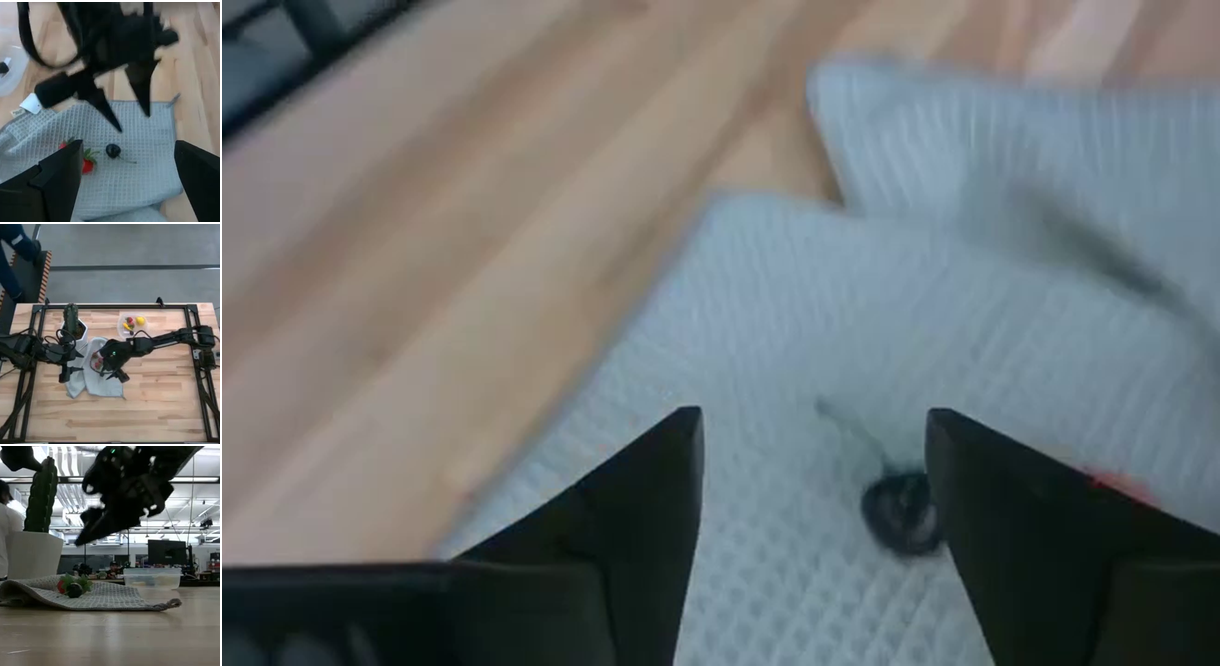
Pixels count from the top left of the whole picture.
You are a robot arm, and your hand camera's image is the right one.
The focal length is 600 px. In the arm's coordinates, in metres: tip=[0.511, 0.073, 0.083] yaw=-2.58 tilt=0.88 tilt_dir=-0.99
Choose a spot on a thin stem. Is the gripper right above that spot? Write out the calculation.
Thin stem: at (824, 406)
Spot straight below the gripper: (813, 527)
Error right in the image ≈ 0.005 m
Error up in the image ≈ 0.037 m
Image right, in the arm's axes = (cos(yaw), sin(yaw)) = (cos(-2.58), sin(-2.58)) = (-0.846, -0.533)
Image up, in the arm's axes = (-sin(yaw), cos(yaw)) = (0.533, -0.846)
Move = error right × image right + error up × image up = 0.005 × (-0.846, -0.533) + 0.037 × (0.533, -0.846) = (0.015, -0.034) m
Goal = tip + move = (0.511, 0.073) + (0.015, -0.034) = (0.526, 0.039) m
Distance to move = √(0.015² + (-0.034)²) = 0.037 m
Lined up (within 0.02 m)? 0.037 ≥ 0.02, so no
